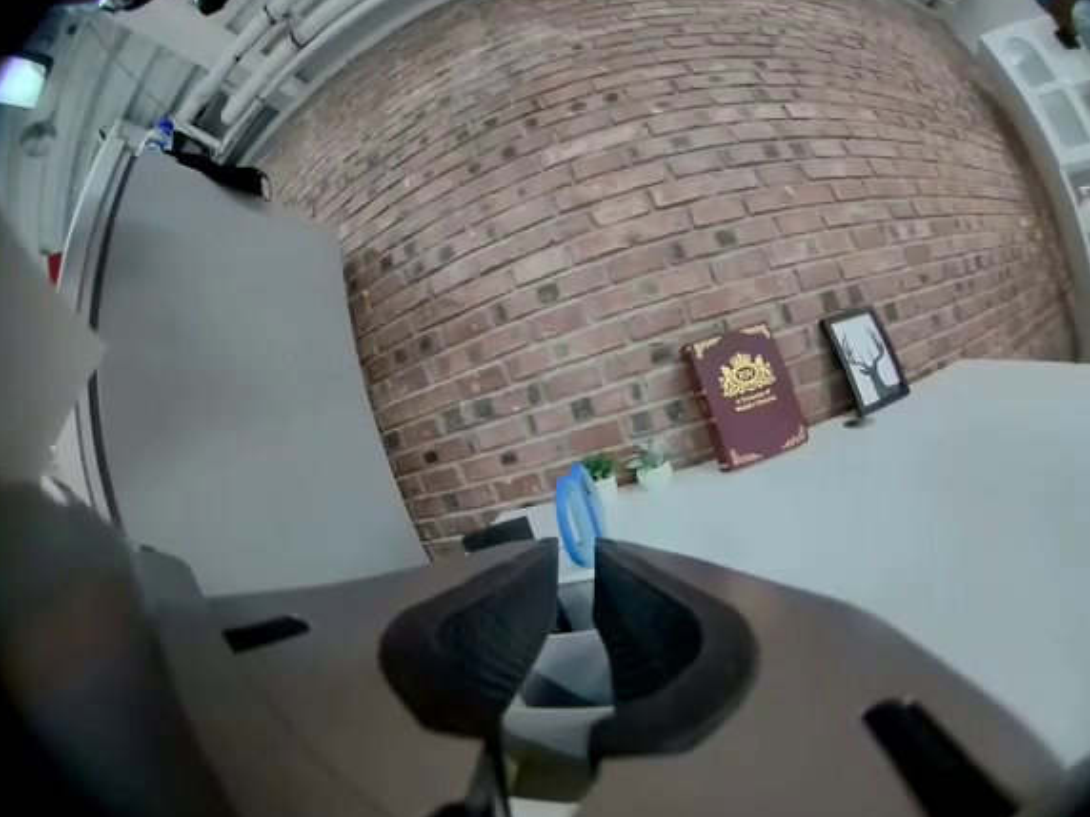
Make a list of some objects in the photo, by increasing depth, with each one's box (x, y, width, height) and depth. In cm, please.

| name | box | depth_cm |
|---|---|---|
| maroon book | [682, 324, 126, 146] | 44.6 |
| small potted plant | [627, 438, 46, 53] | 47.3 |
| small potted plant | [583, 453, 34, 48] | 50.6 |

